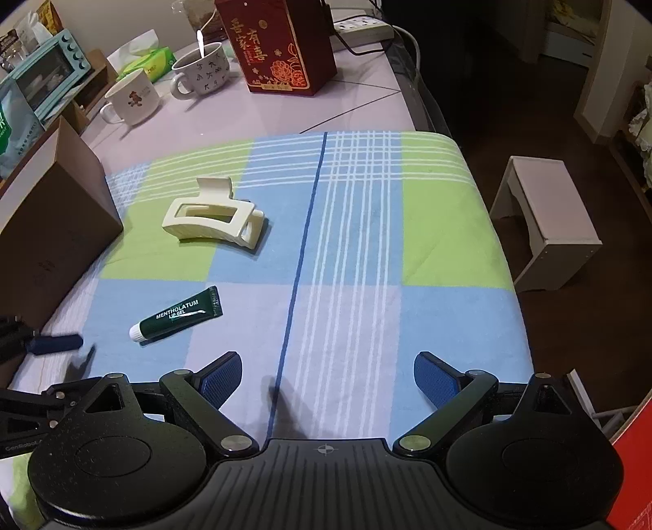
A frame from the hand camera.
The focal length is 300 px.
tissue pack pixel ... (151,61)
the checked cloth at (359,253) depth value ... 21 cm.
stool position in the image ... (546,220)
